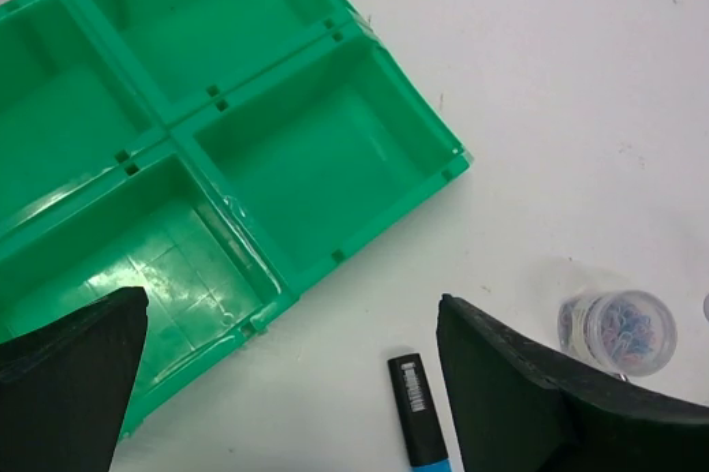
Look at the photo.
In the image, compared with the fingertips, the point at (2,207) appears higher.
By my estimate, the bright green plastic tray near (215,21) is 402 millimeters from the camera.
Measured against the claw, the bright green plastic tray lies left.
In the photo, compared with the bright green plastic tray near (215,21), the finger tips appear lower.
